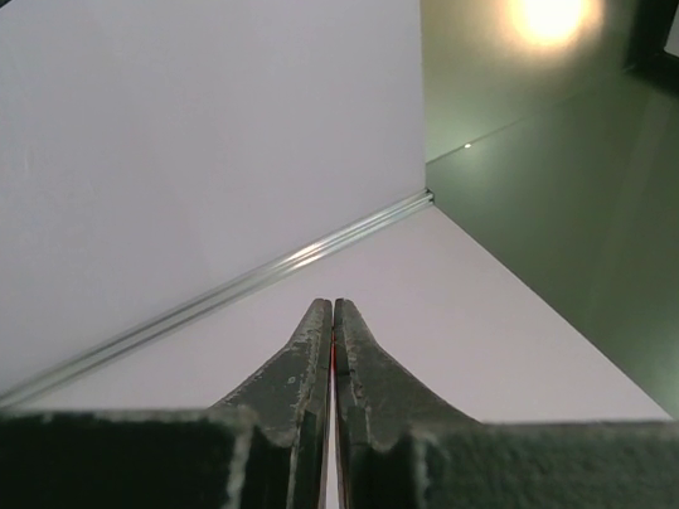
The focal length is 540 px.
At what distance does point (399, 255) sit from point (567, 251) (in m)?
0.313

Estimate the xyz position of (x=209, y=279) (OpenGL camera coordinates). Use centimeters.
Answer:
(-24.5, -4.6, -102.3)

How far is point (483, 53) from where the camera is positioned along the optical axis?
112.2 centimetres

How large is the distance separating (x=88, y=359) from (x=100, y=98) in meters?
0.491

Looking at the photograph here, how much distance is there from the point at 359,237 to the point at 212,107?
16.62 inches

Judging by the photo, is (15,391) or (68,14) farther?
(15,391)

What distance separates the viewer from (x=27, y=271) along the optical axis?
833 millimetres

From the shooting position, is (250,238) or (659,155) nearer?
(250,238)

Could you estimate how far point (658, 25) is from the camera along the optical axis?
1340 mm

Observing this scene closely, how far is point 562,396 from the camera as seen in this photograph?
2.703 ft

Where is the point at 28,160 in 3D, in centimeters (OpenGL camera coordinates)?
(-42.6, 12.8, -73.4)

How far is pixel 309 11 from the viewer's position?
0.798 metres

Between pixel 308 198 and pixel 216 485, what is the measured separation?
100.0 cm

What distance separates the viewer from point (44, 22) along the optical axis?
64.7 cm

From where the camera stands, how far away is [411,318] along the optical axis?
3.155 ft

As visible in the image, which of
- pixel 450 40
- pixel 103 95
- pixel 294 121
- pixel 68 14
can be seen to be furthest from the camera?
pixel 450 40

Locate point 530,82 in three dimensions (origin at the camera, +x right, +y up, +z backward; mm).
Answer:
(443, 398, -1245)

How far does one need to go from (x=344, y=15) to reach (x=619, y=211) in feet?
2.160

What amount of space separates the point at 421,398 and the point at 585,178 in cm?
119.2

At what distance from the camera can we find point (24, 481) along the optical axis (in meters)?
0.032

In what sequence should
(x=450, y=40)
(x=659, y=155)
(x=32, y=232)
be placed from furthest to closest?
(x=659, y=155) → (x=450, y=40) → (x=32, y=232)

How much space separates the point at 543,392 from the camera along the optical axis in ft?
2.731
